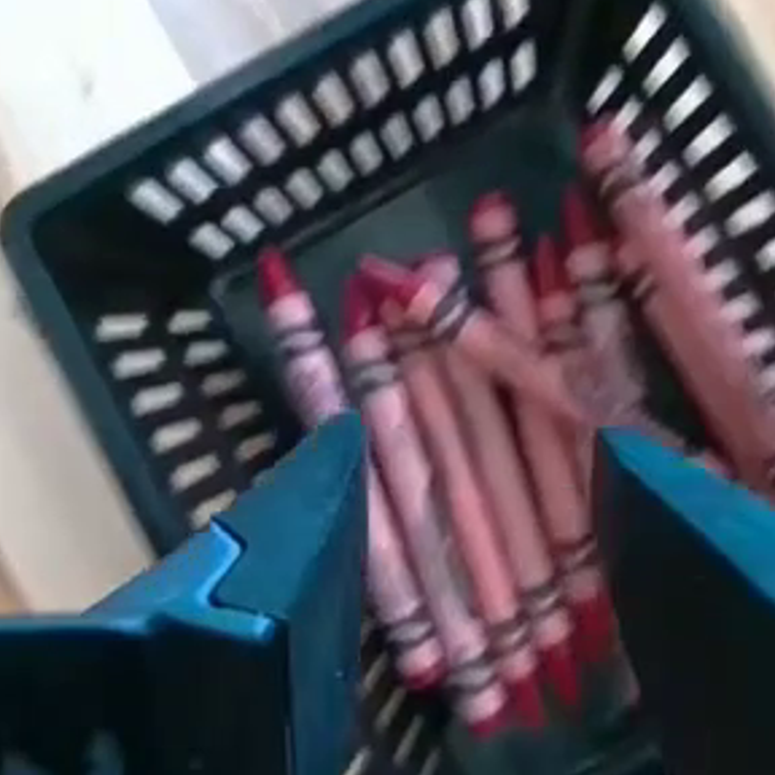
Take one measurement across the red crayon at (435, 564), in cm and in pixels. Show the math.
Physical span: about 8.9 cm
Opposite edges: (344, 291), (492, 733)
Span in the image = sqrt((492 - 344)^2 + (733 - 291)^2) = 466 px
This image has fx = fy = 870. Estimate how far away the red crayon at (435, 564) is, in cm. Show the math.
Depth = focal length * physical span / span in the image = 870 * 8.9 / 466 = 16.6 cm
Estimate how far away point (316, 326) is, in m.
0.175
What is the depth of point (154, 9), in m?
0.192
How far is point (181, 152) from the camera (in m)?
0.137
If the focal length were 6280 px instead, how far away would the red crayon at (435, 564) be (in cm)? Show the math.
Depth = focal length * physical span / span in the image = 6280 * 8.9 / 466 = 119.9 cm
